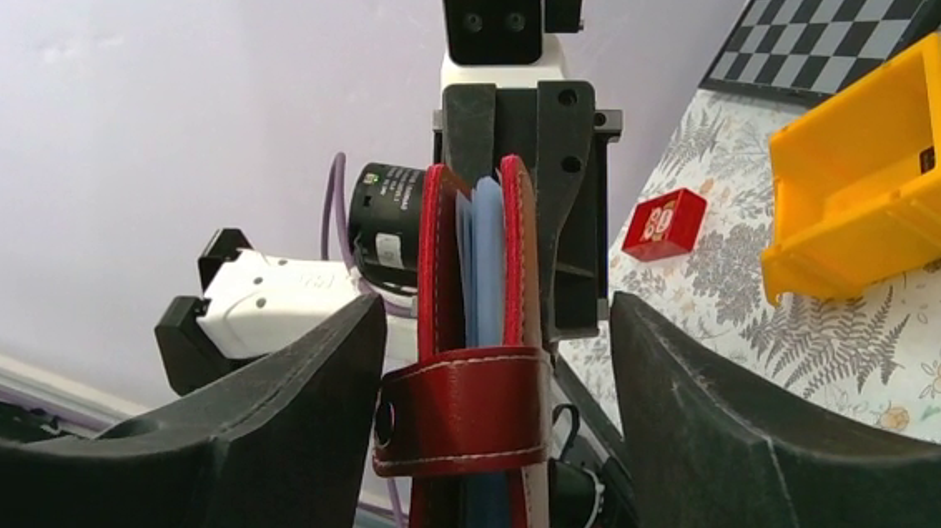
To line up with the yellow bin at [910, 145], the gripper must shift right.
In the pointing direction, the distance still to close between the jaws and the yellow bin is 268mm.
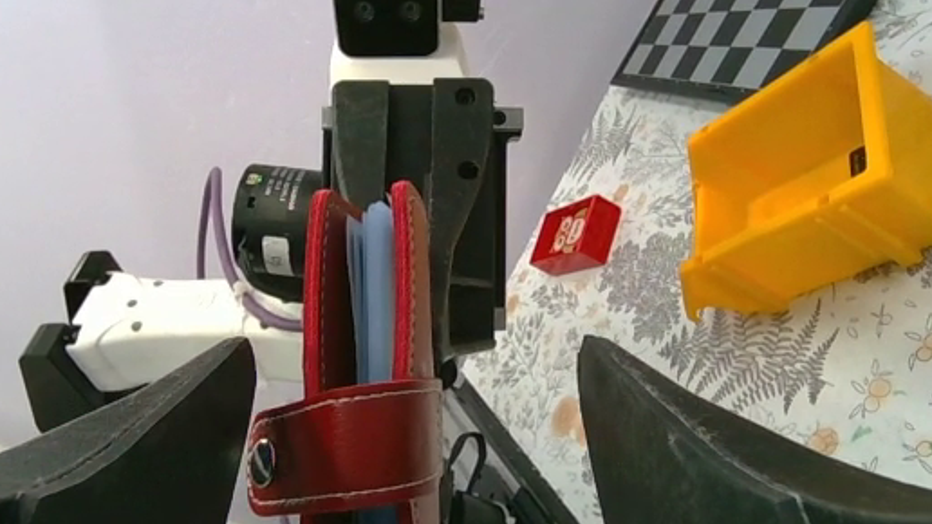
To line up with the card holder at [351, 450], the gripper must shift left.
In the pointing direction, the distance still to close between the jaws and the yellow bin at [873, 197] is 179mm.
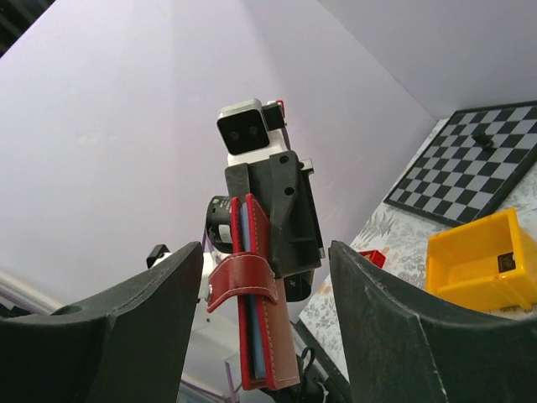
To line up with the card holder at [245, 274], the gripper must shift left.
